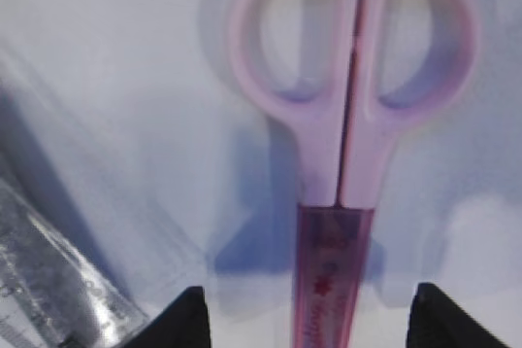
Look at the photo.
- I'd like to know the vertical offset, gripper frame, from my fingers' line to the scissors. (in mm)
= 43 up
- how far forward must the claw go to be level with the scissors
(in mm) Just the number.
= 6
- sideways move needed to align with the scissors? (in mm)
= 9 to the right
